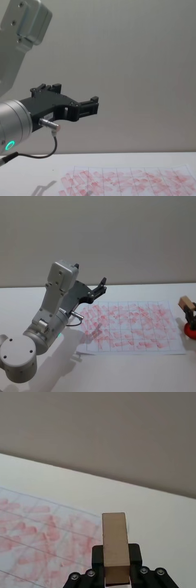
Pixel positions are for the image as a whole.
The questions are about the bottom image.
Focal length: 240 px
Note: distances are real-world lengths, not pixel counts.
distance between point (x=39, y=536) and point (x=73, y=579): 6 inches
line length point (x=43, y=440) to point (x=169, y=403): 8 inches
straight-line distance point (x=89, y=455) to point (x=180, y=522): 7 inches
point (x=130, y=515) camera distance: 12 inches
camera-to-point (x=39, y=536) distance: 12 inches
